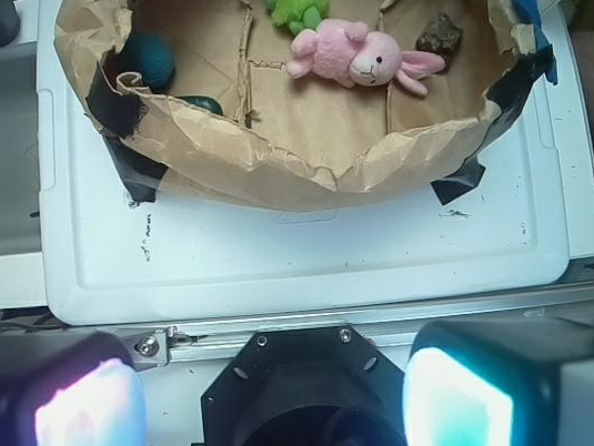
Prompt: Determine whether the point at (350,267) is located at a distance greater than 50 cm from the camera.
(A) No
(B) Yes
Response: A

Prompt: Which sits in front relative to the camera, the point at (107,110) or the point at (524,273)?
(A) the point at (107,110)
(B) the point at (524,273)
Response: A

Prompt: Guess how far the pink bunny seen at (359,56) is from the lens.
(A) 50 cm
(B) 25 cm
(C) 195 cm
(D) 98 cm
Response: B

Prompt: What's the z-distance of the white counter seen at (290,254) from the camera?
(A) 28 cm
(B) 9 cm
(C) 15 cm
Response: A

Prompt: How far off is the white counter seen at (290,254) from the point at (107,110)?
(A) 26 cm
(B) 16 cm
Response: B

